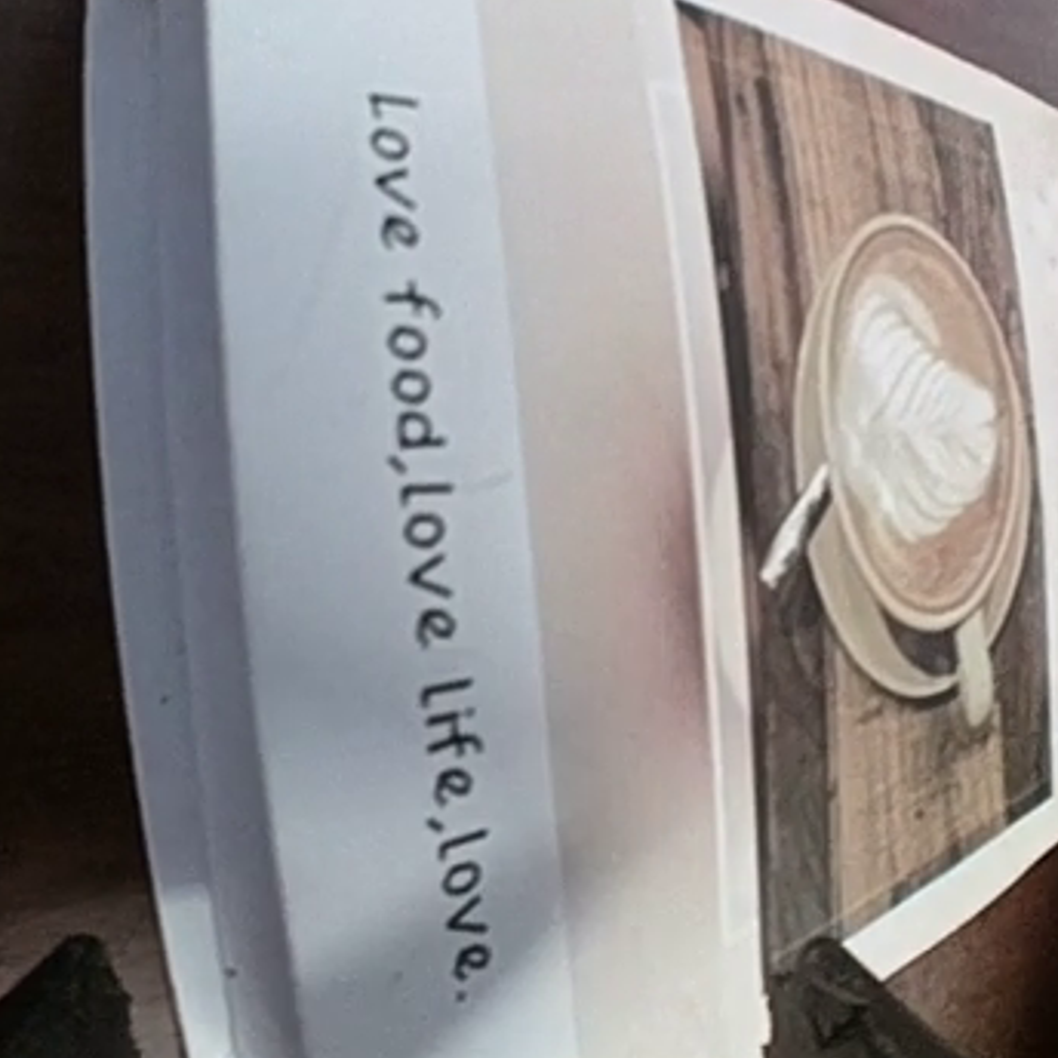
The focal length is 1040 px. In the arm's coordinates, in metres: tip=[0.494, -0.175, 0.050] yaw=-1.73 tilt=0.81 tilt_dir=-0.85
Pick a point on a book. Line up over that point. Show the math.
Book: pixel (447, 469)
Going straight down, the gripper lands at: (452, 1001)
Offset right in the image: about -0.003 m
Offset up in the image: about 0.052 m
Image right, in the arm's axes = (cos(yaw), sin(yaw)) = (cos(-1.73), sin(-1.73)) = (-0.159, -0.987)
Image up, in the arm's axes = (-sin(yaw), cos(yaw)) = (0.987, -0.159)
Move = offset right * image right + offset up * image up = -0.003 * (-0.159, -0.987) + 0.052 * (0.987, -0.159) = (0.052, -0.005) m
Goal = tip + move = (0.494, -0.175) + (0.052, -0.005) = (0.546, -0.180) m
Distance to move = sqrt(0.052^2 + (-0.005)^2) = 0.052 m
Lined up before the move (within 0.02 m)? 0.052 >= 0.02, so no
